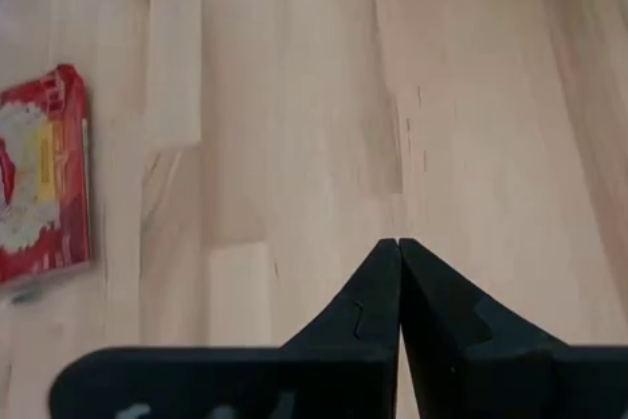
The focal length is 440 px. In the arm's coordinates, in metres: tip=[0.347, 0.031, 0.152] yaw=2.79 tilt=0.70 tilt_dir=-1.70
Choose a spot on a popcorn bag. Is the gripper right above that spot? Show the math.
Popcorn bag: pixel (22, 159)
Where the gripper would land: (428, 296)
Error right in the picture ≈ -0.289 m
Error up in the picture ≈ 0.095 m
Picture right, in the arm's axes = (cos(yaw), sin(yaw)) = (cos(2.79), sin(2.79)) = (-0.939, 0.344)
Picture up, in the arm's axes = (-sin(yaw), cos(yaw)) = (-0.344, -0.939)
Move = error right × picture right + error up × picture up = -0.289 × (-0.939, 0.344) + 0.095 × (-0.344, -0.939) = (0.239, -0.189) m
Goal = tip + move = (0.347, 0.031) + (0.239, -0.189) = (0.586, -0.158) m
Length of the move = √(0.239² + (-0.189)²) = 0.305 m
Lined up (within 0.02 m)? 0.305 ≥ 0.02, so no
